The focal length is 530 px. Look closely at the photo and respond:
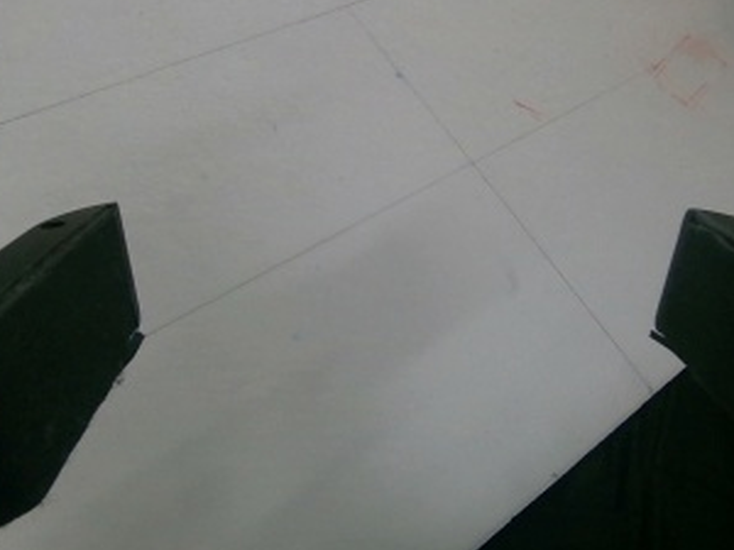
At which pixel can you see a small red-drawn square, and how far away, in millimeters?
(688, 69), 255 millimeters

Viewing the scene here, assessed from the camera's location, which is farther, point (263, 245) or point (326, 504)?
point (263, 245)

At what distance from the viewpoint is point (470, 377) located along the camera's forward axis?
175mm

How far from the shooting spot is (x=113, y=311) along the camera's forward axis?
0.263 feet

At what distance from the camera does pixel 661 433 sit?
18.0 cm

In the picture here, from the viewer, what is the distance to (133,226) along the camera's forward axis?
172mm

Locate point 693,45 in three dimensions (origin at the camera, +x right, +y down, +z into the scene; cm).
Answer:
(16.3, -11.5, 26.3)

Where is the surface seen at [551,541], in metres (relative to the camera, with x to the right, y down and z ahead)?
(0.056, 0.080, 0.159)

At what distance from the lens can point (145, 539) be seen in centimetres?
13.9

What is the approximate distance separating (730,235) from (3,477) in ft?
0.322

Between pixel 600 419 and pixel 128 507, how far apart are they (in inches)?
5.83

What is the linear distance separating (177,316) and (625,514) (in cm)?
15.4

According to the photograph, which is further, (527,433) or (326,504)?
(527,433)

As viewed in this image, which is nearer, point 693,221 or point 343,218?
point 693,221

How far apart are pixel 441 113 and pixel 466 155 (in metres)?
0.021

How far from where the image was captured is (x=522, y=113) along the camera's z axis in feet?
0.735

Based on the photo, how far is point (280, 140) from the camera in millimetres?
196

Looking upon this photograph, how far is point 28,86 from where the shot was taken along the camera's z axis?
0.184m
